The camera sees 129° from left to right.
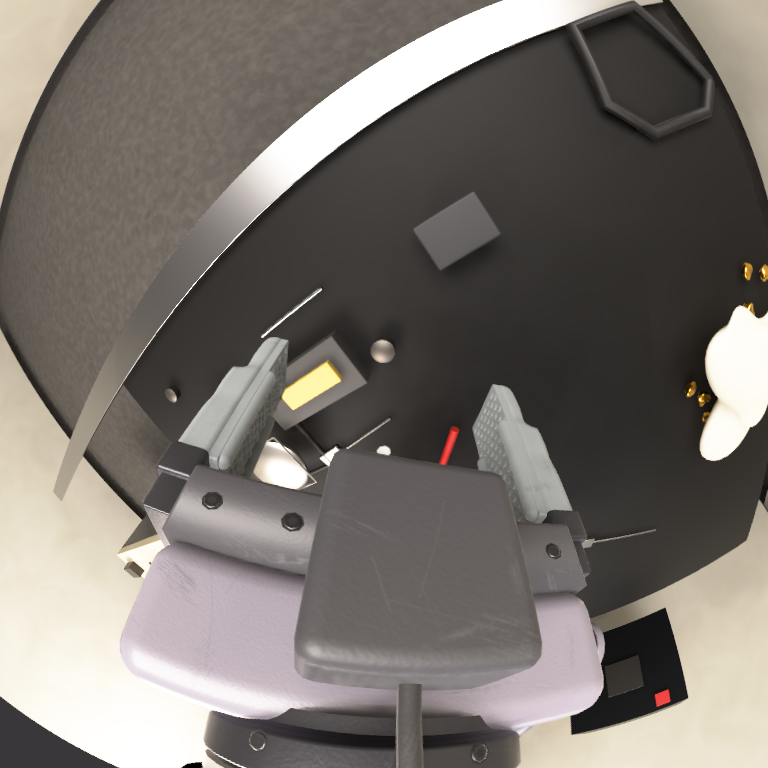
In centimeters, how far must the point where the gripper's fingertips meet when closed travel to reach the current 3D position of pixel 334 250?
41.1

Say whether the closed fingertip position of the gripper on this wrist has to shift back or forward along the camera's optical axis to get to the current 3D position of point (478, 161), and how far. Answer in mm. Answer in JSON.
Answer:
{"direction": "forward", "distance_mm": 247}

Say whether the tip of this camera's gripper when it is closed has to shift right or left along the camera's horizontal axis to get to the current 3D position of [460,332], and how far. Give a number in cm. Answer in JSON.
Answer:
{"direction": "right", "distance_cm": 12.2}

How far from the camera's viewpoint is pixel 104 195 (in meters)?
1.136

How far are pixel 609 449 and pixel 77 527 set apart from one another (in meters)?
3.302

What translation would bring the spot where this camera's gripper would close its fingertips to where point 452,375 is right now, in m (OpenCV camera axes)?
(0.115, -0.016, 0.417)

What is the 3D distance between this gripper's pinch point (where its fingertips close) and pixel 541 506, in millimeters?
88

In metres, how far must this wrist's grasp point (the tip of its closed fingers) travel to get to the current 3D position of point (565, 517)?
0.096

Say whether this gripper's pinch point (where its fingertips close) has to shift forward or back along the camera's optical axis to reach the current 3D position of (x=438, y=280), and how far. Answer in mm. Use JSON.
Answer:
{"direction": "forward", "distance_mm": 344}

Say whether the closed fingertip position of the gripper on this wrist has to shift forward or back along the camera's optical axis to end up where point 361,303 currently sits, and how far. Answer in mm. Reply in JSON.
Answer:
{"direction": "forward", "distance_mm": 381}

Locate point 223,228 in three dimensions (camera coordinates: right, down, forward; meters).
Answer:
(-0.269, -0.261, 0.490)

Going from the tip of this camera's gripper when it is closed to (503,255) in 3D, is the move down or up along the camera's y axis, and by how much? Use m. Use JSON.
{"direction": "up", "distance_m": 0.194}

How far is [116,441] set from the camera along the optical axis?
2.007 meters

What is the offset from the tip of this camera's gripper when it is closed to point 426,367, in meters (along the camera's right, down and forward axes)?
(0.071, -0.029, 0.418)

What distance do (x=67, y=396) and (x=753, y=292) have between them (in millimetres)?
3632

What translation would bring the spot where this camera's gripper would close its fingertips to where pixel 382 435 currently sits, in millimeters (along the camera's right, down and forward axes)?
(-4, 99, 501)

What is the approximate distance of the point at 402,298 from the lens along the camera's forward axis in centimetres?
52.5

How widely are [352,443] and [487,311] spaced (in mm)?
359

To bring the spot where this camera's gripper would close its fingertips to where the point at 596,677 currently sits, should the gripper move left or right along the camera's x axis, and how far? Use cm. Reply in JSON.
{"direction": "right", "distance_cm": 4.1}

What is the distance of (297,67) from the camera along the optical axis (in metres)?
0.836
